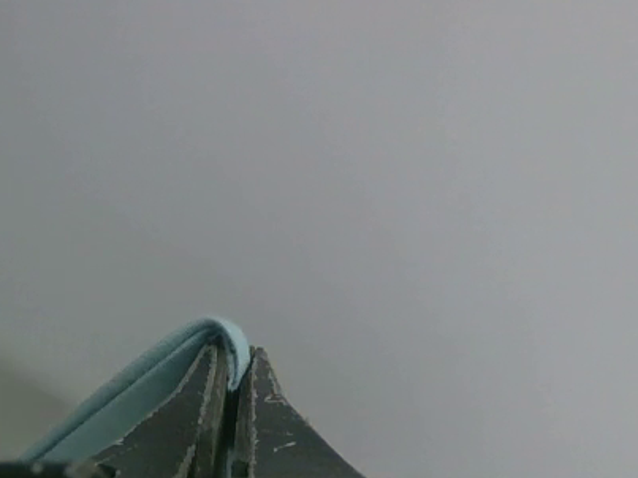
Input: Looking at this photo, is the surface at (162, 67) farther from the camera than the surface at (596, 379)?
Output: no
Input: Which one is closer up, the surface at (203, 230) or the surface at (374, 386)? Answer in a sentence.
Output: Depth-wise, of the surface at (203, 230) and the surface at (374, 386), the nearer is the surface at (203, 230).
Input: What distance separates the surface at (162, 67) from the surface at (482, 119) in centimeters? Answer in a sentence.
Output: The straight-line distance between the surface at (162, 67) and the surface at (482, 119) is 15.9 cm.
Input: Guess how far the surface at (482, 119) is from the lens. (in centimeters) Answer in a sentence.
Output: From the look of it, the surface at (482, 119) is 32.2 cm from the camera.
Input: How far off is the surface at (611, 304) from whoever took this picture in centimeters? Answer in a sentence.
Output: The surface at (611, 304) appears at a camera distance of 43.2 cm.
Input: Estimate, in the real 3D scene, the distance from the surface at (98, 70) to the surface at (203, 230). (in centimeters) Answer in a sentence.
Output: The surface at (203, 230) lies at a distance from the surface at (98, 70) of about 11.1 cm.
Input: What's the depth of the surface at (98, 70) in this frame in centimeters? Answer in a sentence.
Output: The depth of the surface at (98, 70) is 29.0 cm.
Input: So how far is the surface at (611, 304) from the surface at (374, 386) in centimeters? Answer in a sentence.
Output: The surface at (611, 304) and the surface at (374, 386) are 18.1 cm apart.
